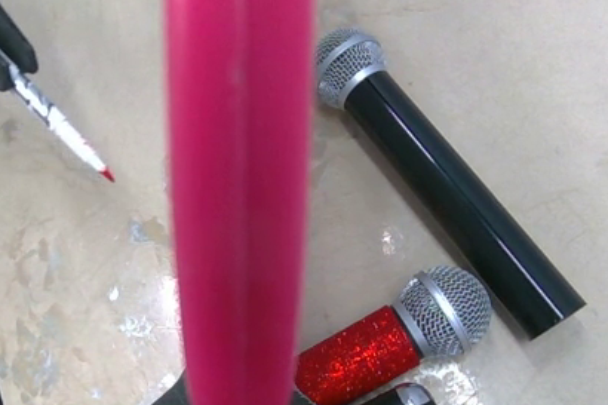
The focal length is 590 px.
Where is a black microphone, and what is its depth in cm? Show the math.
Pixel: (355, 83)
Edge pixels: (323, 38), (552, 326)
Span in pixels = √((552 - 323)² + (326 - 38)²) = 368 px
Actual span ≈ 22.4 cm
Depth = focal length · actual span / span in pixels = 590 · 22.4 / 368 = 35.9 cm
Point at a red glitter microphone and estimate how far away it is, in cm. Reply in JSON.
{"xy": [439, 316], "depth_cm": 30.8}
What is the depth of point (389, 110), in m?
0.360
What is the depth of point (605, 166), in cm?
35.1
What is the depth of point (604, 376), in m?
0.322
